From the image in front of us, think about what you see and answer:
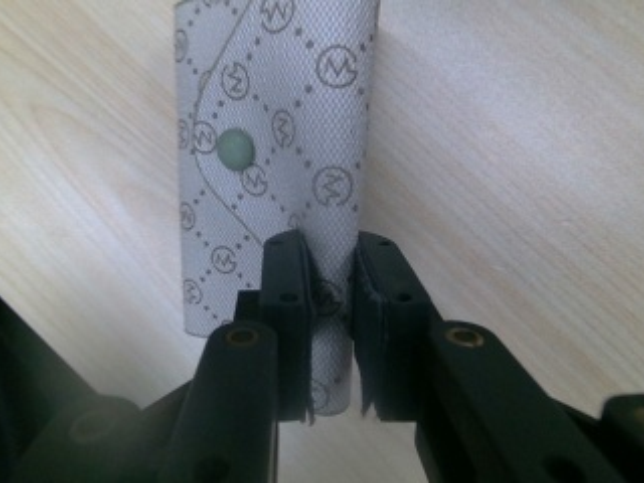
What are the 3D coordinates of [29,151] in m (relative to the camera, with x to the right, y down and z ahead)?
(-0.106, -0.032, 0.149)

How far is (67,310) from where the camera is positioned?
15.9 centimetres

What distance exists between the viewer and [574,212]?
5.13 inches

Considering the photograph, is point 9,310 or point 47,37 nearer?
point 47,37

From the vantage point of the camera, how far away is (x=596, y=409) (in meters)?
0.141

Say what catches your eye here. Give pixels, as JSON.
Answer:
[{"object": "pouch", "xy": [284, 121]}, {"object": "green snap button", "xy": [232, 149]}]

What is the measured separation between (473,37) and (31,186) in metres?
0.155

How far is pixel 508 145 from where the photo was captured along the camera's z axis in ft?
0.423

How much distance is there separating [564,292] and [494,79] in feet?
0.216

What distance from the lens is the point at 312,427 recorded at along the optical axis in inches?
6.13

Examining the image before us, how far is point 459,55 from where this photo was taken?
126 millimetres

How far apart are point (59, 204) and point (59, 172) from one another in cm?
1.2

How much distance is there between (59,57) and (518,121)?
0.485ft

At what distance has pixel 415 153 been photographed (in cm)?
13.3

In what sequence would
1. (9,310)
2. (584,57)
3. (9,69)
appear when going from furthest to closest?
(9,310) → (9,69) → (584,57)

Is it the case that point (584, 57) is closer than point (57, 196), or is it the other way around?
point (584, 57)

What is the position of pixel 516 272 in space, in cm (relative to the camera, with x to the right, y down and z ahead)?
(5.8, 0.9, 13.6)

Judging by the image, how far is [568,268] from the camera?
13.4cm
